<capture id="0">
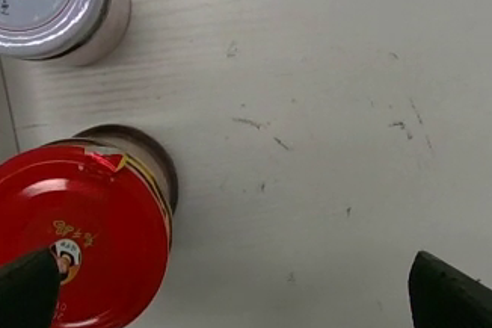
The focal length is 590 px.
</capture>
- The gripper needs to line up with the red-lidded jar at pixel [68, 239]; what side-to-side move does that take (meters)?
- Left 0.053 m.
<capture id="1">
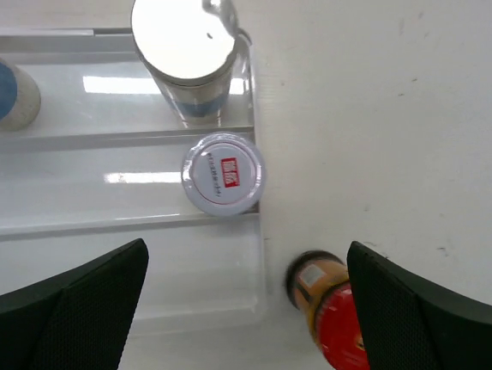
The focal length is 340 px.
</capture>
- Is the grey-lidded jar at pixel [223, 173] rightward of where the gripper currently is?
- No.
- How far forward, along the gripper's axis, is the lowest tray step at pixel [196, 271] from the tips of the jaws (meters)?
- 0.087 m.
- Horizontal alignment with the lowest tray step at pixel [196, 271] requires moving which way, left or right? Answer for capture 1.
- Left.
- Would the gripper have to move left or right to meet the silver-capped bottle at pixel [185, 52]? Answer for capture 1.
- Left.
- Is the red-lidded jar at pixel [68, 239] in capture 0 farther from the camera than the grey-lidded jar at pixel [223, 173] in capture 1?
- No.
